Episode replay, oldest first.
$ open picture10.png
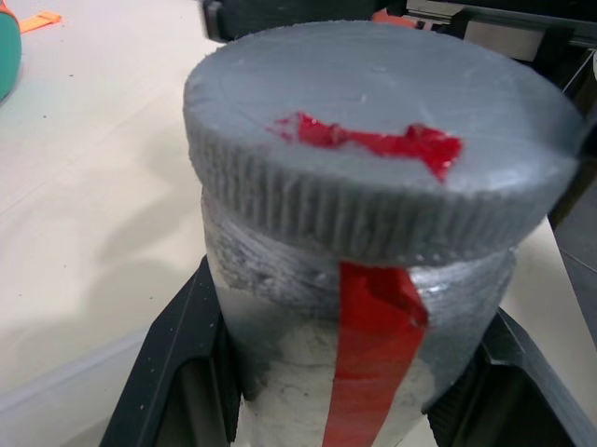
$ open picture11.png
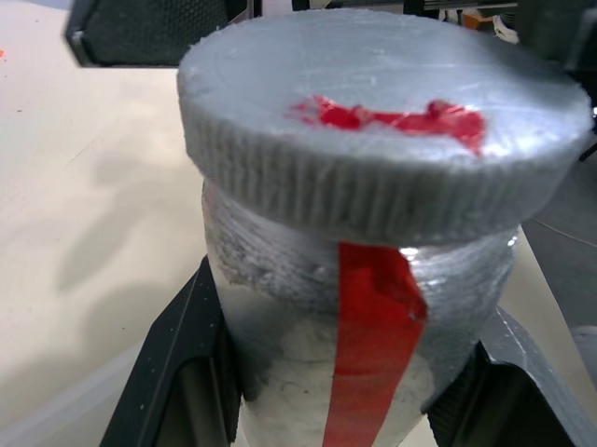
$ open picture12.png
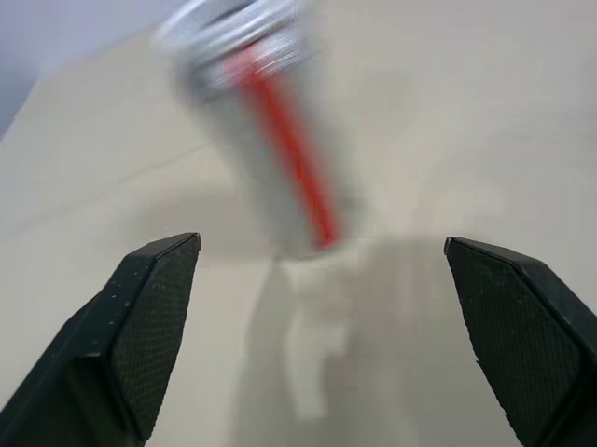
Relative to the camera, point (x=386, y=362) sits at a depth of 13 cm.
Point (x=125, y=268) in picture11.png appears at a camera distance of 23 cm.
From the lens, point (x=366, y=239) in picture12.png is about 18 cm away.
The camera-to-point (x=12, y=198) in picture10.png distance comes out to 25 cm.
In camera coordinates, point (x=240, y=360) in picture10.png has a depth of 7 cm.
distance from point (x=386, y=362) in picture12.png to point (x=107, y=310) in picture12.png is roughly 10 cm
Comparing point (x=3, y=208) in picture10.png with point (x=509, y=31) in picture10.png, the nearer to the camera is point (x=509, y=31) in picture10.png.
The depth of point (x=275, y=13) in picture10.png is 7 cm.
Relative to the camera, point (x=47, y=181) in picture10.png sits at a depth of 26 cm.
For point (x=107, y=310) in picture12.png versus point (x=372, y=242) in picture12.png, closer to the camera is point (x=107, y=310) in picture12.png.
